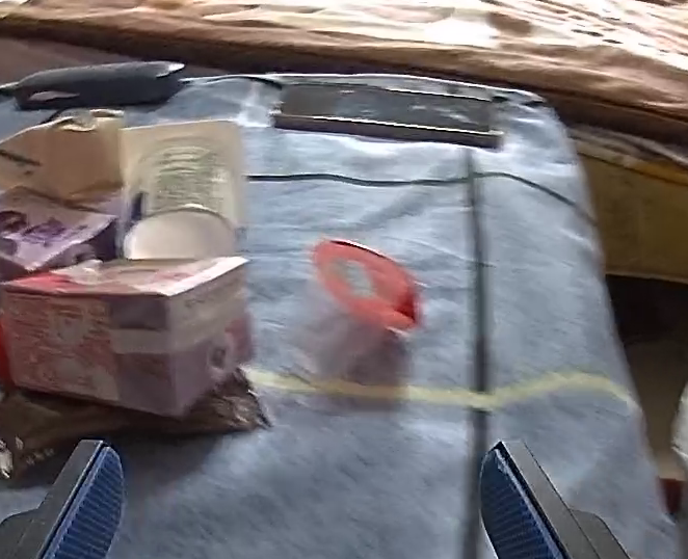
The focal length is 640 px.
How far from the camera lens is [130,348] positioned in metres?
0.175

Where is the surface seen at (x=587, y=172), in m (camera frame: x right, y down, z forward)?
(0.308, -0.134, 0.762)

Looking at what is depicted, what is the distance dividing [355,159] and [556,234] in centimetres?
13.4

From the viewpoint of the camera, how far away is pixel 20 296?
186 mm

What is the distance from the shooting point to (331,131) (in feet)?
1.405

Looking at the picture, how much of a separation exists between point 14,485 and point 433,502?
13.0 cm

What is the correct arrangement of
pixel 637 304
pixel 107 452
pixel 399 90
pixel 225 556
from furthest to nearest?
pixel 637 304, pixel 399 90, pixel 225 556, pixel 107 452

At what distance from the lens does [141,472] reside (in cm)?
18.4

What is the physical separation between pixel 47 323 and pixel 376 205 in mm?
193

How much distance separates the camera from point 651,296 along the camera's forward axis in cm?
109.3

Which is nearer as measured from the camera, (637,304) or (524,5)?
(637,304)

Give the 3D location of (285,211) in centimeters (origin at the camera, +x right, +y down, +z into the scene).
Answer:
(-3.0, -3.5, 32.9)

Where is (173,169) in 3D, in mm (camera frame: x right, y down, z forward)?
(-74, -48, 271)

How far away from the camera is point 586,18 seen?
1.288 meters

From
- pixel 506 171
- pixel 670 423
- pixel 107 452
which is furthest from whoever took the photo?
pixel 670 423

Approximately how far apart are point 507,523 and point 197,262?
138mm

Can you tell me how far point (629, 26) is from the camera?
127.4cm

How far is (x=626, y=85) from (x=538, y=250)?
0.632 m

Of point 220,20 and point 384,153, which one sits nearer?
point 384,153

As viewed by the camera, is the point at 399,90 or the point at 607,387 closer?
the point at 607,387

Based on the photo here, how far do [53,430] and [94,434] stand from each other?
1.3 centimetres

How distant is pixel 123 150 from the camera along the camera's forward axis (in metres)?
0.274

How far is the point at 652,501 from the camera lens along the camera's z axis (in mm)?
182
